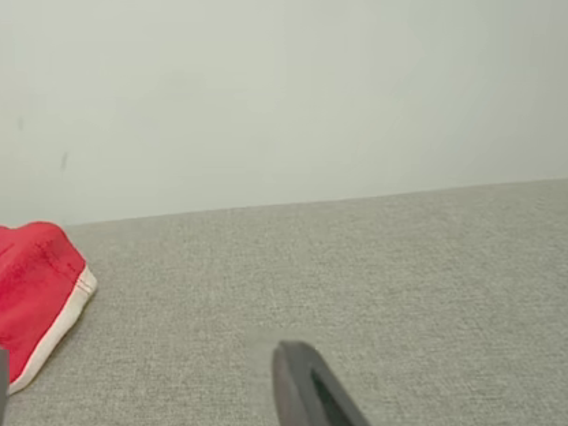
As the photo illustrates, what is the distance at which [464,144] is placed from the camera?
63.1cm

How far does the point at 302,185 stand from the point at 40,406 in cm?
40.6

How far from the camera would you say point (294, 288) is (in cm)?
33.9

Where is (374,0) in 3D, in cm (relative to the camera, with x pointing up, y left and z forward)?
(16.3, -6.7, 58.7)

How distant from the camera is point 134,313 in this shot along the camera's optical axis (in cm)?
31.9

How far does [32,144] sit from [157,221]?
222 mm

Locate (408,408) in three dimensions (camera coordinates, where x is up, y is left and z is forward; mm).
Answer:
(-73, -47, 253)

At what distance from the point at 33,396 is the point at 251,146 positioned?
38.6 cm

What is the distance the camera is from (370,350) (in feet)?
0.94

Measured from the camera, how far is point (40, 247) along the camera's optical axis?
12.03 inches

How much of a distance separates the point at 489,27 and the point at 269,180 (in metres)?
0.21

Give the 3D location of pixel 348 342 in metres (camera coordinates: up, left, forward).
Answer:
(-0.055, -0.028, 0.293)

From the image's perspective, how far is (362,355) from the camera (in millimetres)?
283

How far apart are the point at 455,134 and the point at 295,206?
22.8 cm

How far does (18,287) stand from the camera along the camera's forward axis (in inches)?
11.54

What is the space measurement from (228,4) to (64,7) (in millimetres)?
133

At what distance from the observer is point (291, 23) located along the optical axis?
586mm

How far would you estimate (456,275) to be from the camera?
0.35 meters
